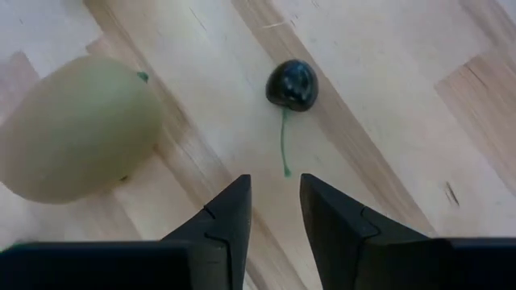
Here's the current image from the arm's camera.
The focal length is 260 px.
### If a visual-servo error is the pale green kiwi at (x=76, y=129)'s pixel position minus the dark cherry at (x=293, y=84)'s, does the x part of that error point right or left?
Left.

### If the green stem at (x=283, y=145) and the pale green kiwi at (x=76, y=129) swapped places, which way would the green stem at (x=283, y=145) have to move across the image, right or left?
Left.

